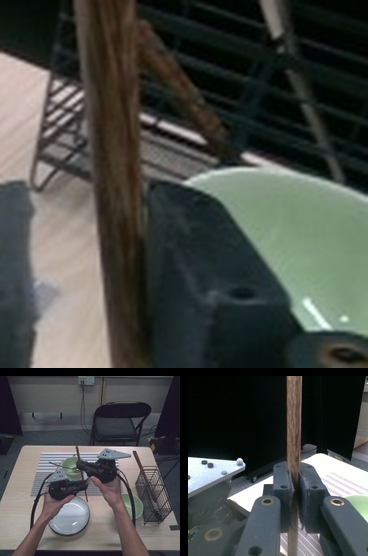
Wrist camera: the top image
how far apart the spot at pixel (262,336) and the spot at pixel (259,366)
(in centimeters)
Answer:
It comes to 0.4cm.
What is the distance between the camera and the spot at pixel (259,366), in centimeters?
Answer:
It's roughly 8.1cm from the lens.
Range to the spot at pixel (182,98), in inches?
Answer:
Maybe 15.9in.
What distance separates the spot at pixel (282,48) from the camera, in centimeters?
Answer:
34.1cm, roughly.
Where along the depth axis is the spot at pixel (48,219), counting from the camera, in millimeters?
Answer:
I'd estimate 404mm.
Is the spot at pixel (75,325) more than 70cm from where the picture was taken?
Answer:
No
